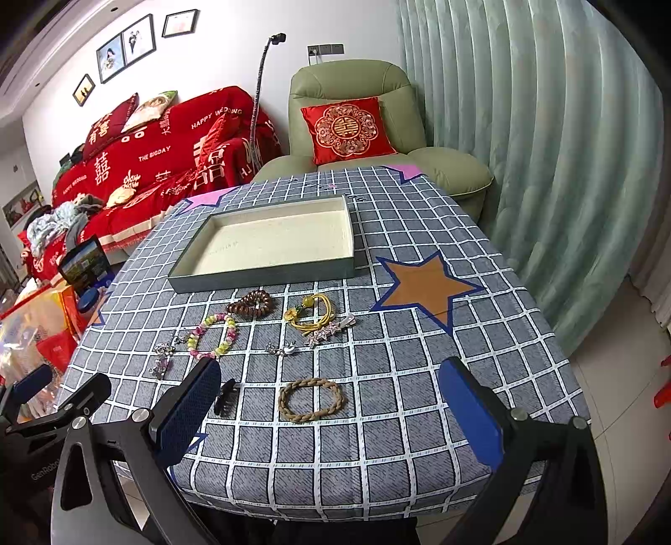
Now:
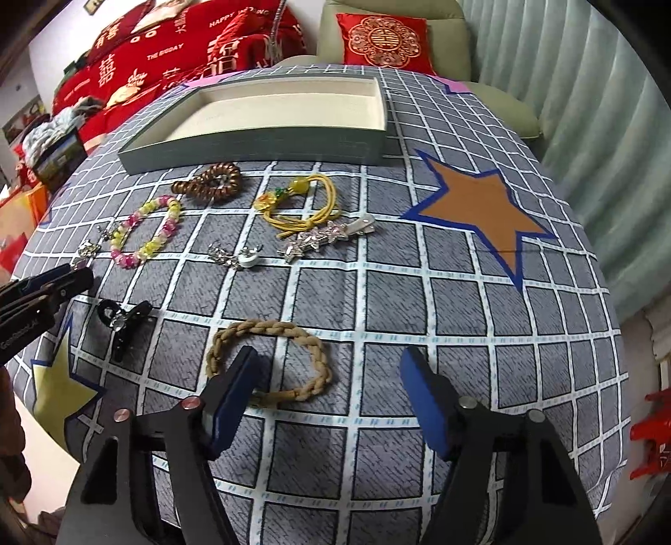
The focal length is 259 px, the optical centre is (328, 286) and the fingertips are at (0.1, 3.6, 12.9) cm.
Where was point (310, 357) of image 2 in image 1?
[332, 392]
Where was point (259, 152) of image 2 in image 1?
[277, 280]
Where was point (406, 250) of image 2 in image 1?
[374, 329]
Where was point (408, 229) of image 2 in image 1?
[375, 317]
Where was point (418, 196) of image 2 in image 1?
[380, 293]
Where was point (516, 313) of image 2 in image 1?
[447, 349]
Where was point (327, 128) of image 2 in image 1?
[319, 262]
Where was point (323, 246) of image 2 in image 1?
[328, 336]
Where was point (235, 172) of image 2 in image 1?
[266, 297]
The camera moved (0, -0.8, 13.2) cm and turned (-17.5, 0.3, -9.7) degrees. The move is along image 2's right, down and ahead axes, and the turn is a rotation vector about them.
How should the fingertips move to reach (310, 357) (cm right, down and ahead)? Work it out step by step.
Match in image 1: (332, 392)
Lens distortion: too large to triangulate
Depth ~ 12.4 cm
Right of the camera = (x - centre x) * depth / focal length = (310 - 328) * 12.4 / 259 = -0.9 cm
Down from the camera = (y - centre y) * depth / focal length = (357 - 286) * 12.4 / 259 = 3.4 cm
From the fingertips = (right, down, depth) - fingertips = (-0.9, 3.4, 12.4) - (0.1, 3.6, 12.9) = (-1.0, -0.2, -0.5) cm
Is that point where the fingertips would close? yes
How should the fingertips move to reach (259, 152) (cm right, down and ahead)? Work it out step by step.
Match in image 1: (277, 280)
Lens distortion: too large to triangulate
Depth ~ 19.9 cm
Right of the camera ~ -6.1 cm
Down from the camera ~ -11.8 cm
From the fingertips = (right, down, depth) - fingertips = (-6.1, -11.8, 19.9) - (0.1, 3.6, 12.9) = (-6.2, -15.4, 7.0) cm
Is that point where the fingertips would close? no
